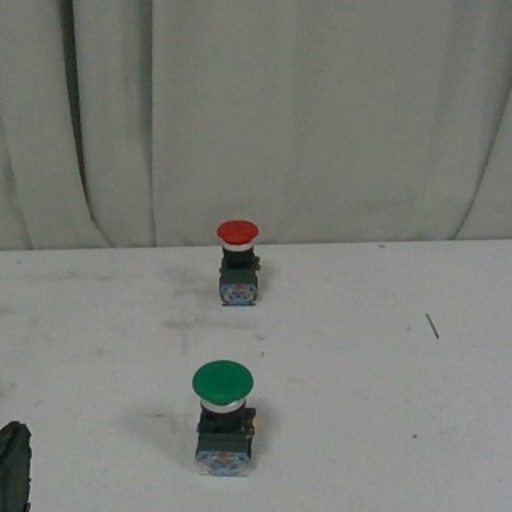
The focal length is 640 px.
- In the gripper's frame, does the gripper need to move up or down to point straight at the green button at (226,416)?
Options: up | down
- down
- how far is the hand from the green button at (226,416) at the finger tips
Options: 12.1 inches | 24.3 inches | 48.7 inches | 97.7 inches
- 12.1 inches
